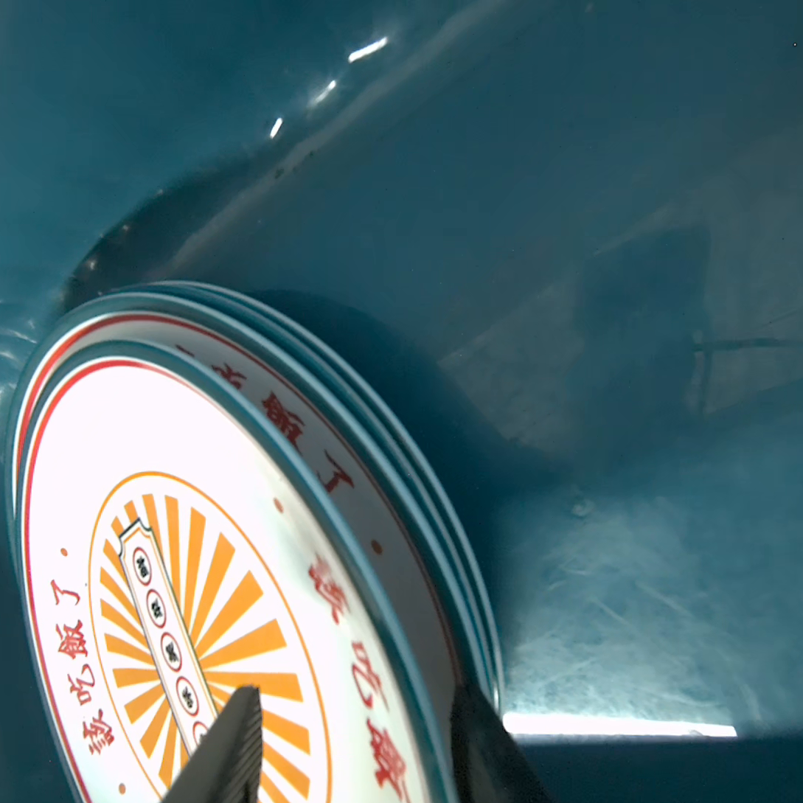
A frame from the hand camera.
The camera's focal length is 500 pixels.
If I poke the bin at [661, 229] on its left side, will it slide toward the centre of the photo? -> No.
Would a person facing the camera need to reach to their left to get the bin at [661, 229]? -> Yes.
